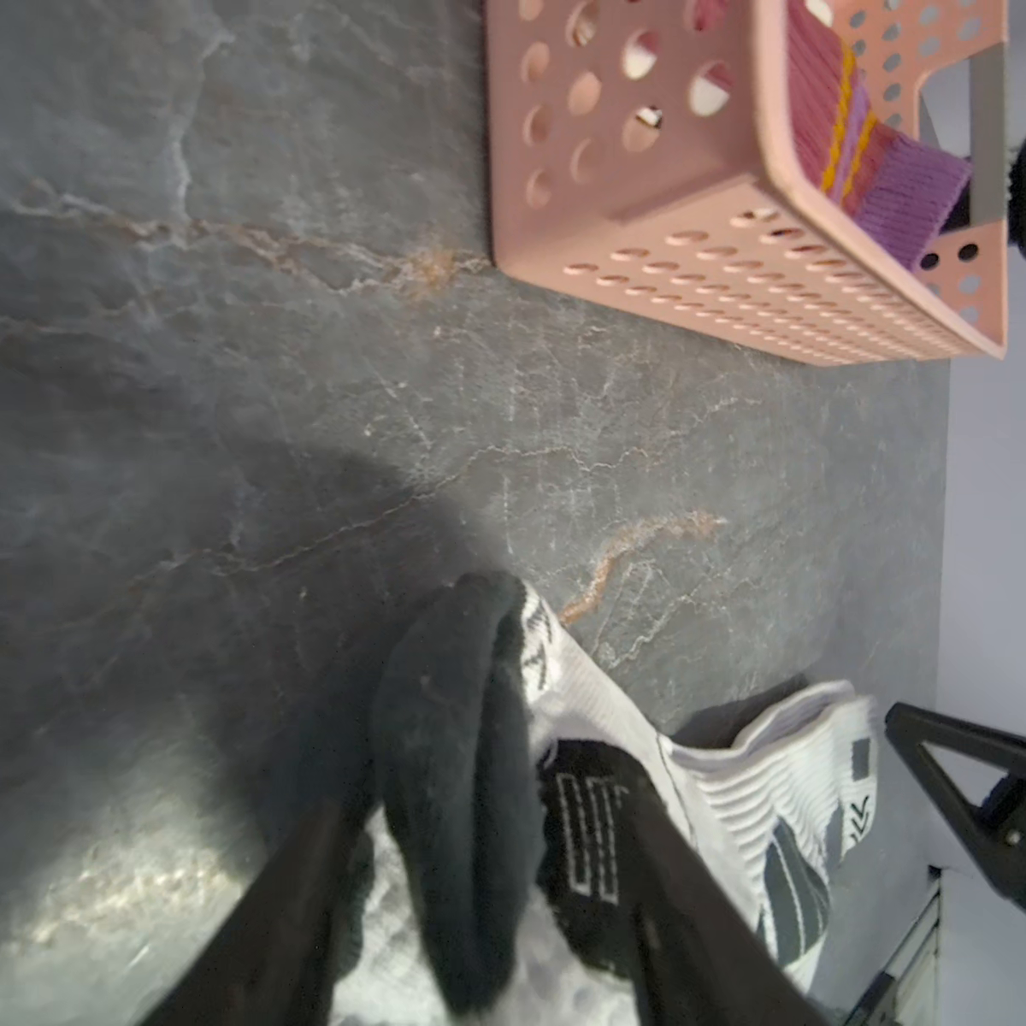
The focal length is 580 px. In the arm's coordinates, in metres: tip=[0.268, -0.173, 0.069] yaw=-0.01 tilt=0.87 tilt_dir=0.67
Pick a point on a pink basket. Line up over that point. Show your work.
Pink basket: pixel (671, 222)
Going straight down, the gripper lands at: (471, 832)
Offset right in the picture ≈ 0.051 m
Offset up in the picture ≈ 0.110 m
Picture right, in the arm's axes = (cos(yaw), sin(yaw)) = (cos(-0.01), sin(-0.01)) = (1.000, -0.010)
Picture up, in the arm's axes = (-sin(yaw), cos(yaw)) = (0.010, 1.000)
Move = offset right · picture right + offset up · picture up = 0.051 · (1.000, -0.010) + 0.110 · (0.010, 1.000) = (0.052, 0.109) m
Target = tip + move = (0.268, -0.173) + (0.052, 0.109) = (0.320, -0.064) m
Length of the move = √(0.052² + 0.109²) = 0.121 m
Lined up to begin with (within 0.02 m)? 0.121 ≥ 0.02, so no
